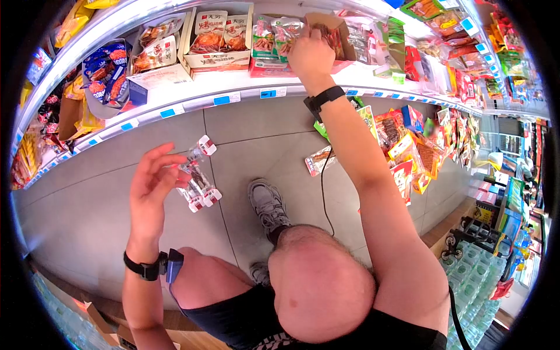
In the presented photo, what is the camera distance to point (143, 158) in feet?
0.69

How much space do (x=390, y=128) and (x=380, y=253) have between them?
0.70 metres

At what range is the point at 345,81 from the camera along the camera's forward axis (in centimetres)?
54.2

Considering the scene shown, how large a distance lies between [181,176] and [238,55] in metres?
0.30

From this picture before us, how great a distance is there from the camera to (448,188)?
1.01 m

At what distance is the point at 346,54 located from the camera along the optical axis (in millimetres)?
425

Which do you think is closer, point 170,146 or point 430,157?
point 170,146

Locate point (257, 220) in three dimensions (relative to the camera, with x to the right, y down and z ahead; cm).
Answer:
(-9.9, 18.4, 64.7)

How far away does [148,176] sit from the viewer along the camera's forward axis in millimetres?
213

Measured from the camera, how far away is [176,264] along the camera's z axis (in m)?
0.24

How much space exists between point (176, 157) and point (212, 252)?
53.0 cm

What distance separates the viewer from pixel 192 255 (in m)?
0.36

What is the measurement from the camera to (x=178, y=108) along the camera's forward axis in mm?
440

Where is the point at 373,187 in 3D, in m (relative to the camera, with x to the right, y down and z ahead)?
(0.158, 0.029, 0.287)

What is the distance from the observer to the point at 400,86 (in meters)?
0.61

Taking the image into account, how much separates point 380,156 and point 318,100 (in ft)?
0.52

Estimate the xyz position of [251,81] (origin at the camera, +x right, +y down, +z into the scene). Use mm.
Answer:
(-94, -262, 467)

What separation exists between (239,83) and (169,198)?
464mm

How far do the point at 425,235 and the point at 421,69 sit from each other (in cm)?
120.0
